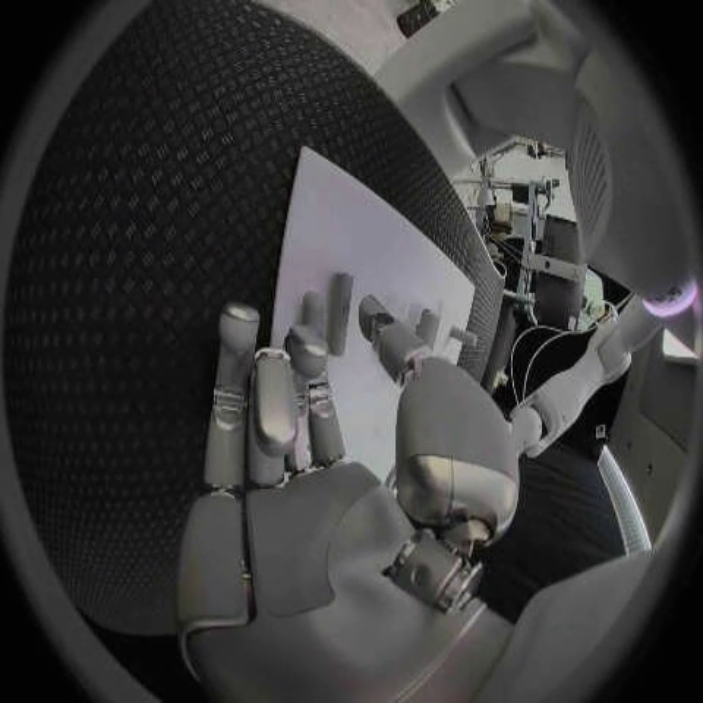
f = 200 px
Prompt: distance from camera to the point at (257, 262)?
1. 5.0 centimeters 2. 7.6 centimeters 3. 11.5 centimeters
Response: 3. 11.5 centimeters

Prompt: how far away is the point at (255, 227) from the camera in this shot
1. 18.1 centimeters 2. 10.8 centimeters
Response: 2. 10.8 centimeters

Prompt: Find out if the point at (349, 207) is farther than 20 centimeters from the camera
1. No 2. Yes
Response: 1. No

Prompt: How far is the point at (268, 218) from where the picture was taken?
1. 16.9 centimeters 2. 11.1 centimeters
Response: 2. 11.1 centimeters

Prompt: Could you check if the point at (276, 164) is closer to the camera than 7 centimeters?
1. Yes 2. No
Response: 2. No

